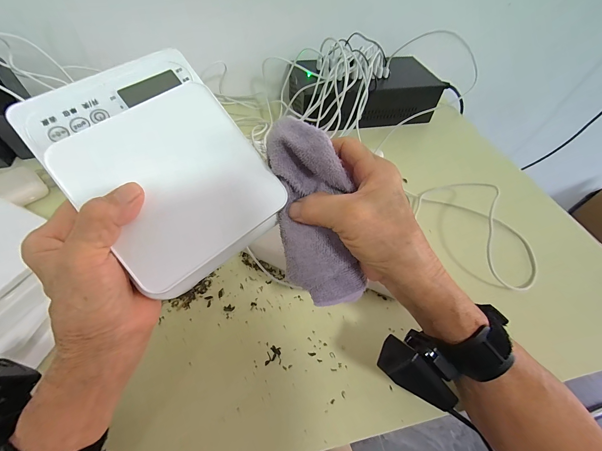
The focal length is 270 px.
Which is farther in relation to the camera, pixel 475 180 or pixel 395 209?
pixel 475 180

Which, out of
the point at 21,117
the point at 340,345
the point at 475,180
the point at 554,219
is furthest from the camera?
the point at 475,180

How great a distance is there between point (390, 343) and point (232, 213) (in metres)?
0.17

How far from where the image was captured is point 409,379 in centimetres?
21.2

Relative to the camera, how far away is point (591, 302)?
0.43 m

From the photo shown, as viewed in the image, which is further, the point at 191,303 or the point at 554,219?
the point at 554,219

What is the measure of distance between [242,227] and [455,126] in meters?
0.52

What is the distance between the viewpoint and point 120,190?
0.577 feet

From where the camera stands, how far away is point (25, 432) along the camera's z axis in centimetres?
15.7

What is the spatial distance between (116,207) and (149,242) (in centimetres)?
3.0

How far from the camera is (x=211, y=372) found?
261mm

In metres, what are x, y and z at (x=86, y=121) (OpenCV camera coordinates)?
(-0.161, -0.078, 0.201)

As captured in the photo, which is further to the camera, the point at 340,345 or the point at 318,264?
the point at 340,345

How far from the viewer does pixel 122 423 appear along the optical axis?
232 millimetres

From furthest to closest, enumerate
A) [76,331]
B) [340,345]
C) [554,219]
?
[554,219] > [340,345] > [76,331]

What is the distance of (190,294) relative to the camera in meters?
0.30

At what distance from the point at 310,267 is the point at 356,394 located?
138mm

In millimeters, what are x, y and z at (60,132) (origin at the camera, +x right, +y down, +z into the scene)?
(-176, -68, 196)

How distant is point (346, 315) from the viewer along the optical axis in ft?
0.98

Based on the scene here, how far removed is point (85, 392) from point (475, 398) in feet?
0.93

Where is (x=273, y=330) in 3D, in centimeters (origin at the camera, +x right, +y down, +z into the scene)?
(-2.9, 11.2, 28.6)

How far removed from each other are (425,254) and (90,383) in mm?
234

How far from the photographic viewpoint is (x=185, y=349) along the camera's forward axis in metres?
0.27
